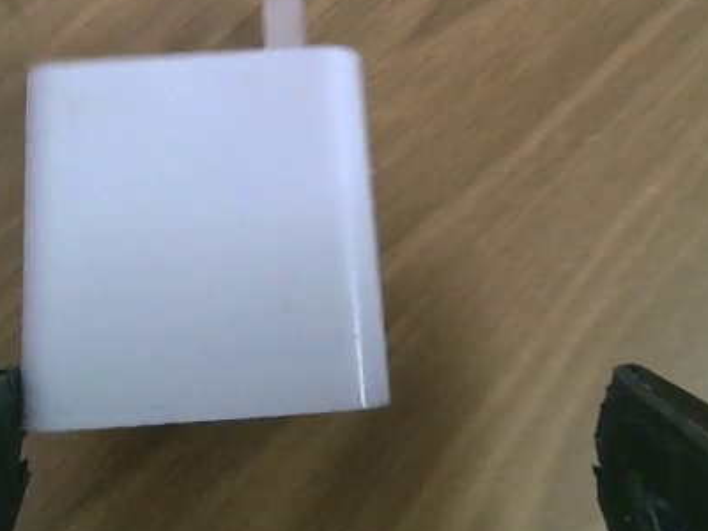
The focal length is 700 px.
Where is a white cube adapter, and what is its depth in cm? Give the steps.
Location: (202, 282)
Edge pixels: (181, 55), (208, 421)
Size in pixels = sqrt((208 - 181)^2 + (421 - 55)^2) = 367 px
Actual size ≈ 4.9 cm
Depth = focal length * actual size / size in pixels = 700 * 4.9 / 367 = 9.3 cm
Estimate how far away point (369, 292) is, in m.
0.093
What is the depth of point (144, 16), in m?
0.129
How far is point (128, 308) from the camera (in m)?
0.090
